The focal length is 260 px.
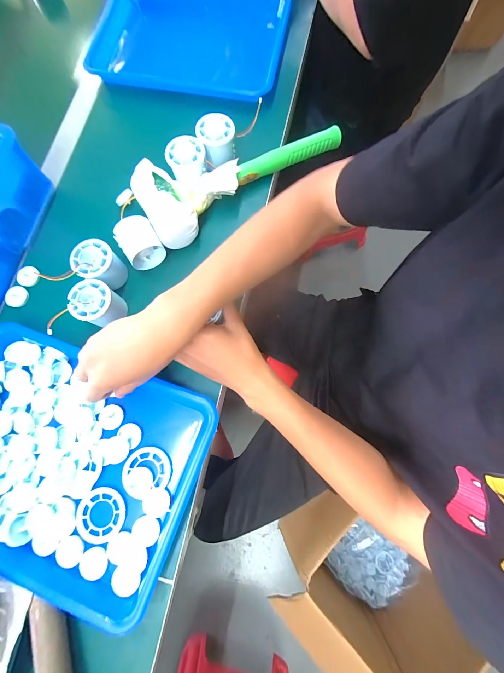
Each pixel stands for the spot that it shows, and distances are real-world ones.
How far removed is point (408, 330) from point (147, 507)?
0.368m

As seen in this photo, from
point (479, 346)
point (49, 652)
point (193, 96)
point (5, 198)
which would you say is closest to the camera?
point (479, 346)

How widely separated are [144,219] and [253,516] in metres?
0.551

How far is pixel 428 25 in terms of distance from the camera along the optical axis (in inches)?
17.97

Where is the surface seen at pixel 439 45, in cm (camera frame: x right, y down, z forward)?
(35.6, -55.1, 50.0)

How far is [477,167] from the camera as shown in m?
0.185

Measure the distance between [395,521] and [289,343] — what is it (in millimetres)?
357

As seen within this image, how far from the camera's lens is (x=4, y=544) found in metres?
0.302

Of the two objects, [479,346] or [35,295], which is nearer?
[479,346]

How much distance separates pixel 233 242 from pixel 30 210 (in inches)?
13.93

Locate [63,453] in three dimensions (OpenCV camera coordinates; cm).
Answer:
(-23.8, 14.7, 33.2)

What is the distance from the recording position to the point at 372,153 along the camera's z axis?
0.246 m

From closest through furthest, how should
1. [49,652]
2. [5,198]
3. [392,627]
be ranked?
[49,652] → [5,198] → [392,627]

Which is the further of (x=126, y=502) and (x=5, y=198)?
(x=5, y=198)

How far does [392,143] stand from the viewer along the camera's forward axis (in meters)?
0.226

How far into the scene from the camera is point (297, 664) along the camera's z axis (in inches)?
35.52

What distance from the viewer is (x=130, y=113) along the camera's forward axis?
19.52 inches

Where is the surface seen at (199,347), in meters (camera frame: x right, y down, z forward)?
(-0.062, 0.013, 0.309)

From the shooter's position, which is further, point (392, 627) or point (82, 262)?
point (392, 627)

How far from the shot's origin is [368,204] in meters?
0.251

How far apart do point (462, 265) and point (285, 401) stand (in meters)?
0.214

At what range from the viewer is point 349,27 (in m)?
0.415

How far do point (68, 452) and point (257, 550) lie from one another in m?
0.951
